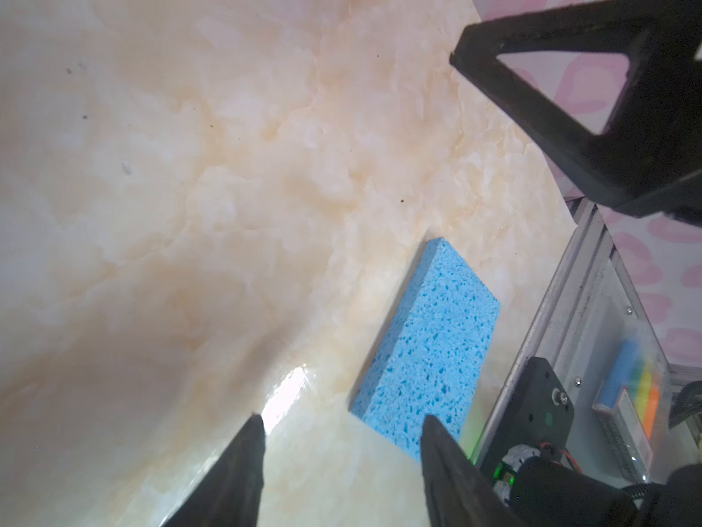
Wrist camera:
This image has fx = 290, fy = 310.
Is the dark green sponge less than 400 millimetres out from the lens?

I'd need a view that shows the dark green sponge, and this one doesn't.

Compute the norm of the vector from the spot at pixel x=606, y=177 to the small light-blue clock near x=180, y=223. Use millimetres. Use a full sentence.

I can't spot any small light-blue clock.

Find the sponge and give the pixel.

x=428, y=348

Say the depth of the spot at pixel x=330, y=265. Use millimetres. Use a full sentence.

The photo places the spot at pixel x=330, y=265 at a depth of 169 millimetres.

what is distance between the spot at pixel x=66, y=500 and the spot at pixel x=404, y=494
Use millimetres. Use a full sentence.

Going straight from the spot at pixel x=66, y=500 to the spot at pixel x=404, y=494 covers 164 millimetres.

